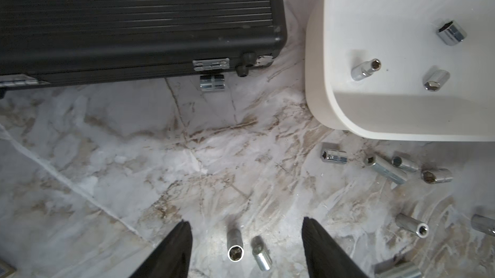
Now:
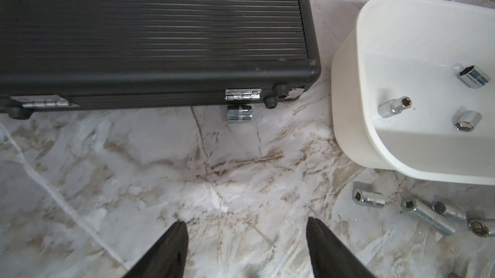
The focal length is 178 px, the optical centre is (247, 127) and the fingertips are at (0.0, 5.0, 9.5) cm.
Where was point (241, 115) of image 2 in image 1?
[213, 85]
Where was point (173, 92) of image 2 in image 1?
[140, 66]
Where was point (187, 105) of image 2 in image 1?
[161, 77]
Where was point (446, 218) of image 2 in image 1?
[400, 170]
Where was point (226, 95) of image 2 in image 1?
[194, 66]
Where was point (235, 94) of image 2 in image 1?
[204, 65]
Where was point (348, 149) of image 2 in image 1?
[317, 113]
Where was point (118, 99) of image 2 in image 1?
[87, 74]
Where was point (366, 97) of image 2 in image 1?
[328, 63]
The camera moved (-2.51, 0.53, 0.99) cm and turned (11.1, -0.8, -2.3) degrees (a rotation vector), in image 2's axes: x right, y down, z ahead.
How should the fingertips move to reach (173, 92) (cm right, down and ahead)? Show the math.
In image 1: (140, 66)
Lens distortion: small
Without the rotation = (140, 66) rotated by (-11.1, 0.8, 2.3) degrees = (150, 99)
Parallax in x = 150 - 173 = -23 px
Pixels from centre = 150 - 247 = -97 px
Depth = (focal length × move right - pixels from centre × move ahead) / parallax = (178 × (-2.51) - (-97) × 0.99) / (-23) = (-446.78 - (-96.03)) / (-23) = -350.75 / (-23) = 15.2 cm
Right of the camera ≈ -6.4 cm
Down from the camera ≈ -2.8 cm
From the fingertips = (right, down, depth) - fingertips = (-6.4, -2.8, 15.2) - (0.0, 5.0, 9.5) = (-6.4, -7.8, 5.7) cm
Would closing now pinch that exact spot? no
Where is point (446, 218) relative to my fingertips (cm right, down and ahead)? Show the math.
In image 1: (400, 170)
Lens distortion: small
Without the rotation = (400, 170) rotated by (-11.1, 0.8, 2.3) degrees = (413, 217)
Parallax in x = 413 - 446 = -33 px
Pixels from centre = 413 - 247 = 166 px
Depth = (focal length × move right - pixels from centre × move ahead) / parallax = (178 × (-2.51) - 166 × 0.99) / (-33) = (-446.78 - 164.34) / (-33) = -611.12 / (-33) = 18.5 cm
Right of the camera ≈ 20.7 cm
Down from the camera ≈ 8.8 cm
From the fingertips = (right, down, depth) - fingertips = (20.7, 8.8, 18.5) - (0.0, 5.0, 9.5) = (20.7, 3.8, 9.0) cm
Would closing now pinch that exact spot? no
